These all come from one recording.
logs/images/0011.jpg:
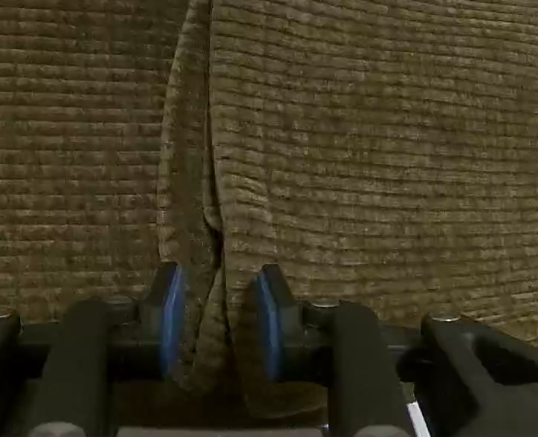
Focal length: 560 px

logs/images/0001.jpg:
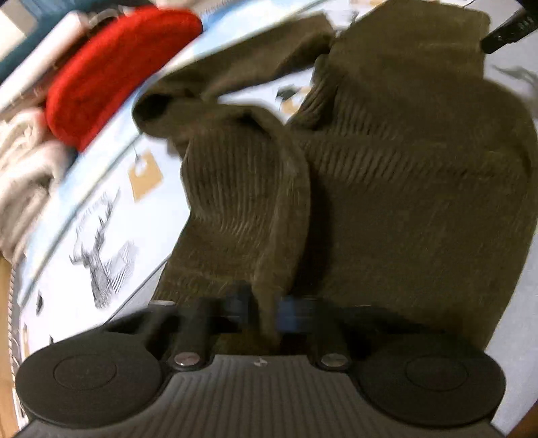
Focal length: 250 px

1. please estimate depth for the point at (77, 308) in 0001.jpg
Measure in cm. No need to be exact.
42
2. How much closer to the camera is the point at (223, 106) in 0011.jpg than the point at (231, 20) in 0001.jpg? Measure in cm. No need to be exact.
48
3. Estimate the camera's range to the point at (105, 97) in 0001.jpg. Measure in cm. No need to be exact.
63
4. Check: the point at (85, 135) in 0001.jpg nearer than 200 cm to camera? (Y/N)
Y
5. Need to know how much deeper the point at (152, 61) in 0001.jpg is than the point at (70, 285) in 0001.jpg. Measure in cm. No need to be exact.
17
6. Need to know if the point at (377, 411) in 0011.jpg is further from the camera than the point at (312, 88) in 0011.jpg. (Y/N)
N
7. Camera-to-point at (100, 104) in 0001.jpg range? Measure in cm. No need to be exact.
64
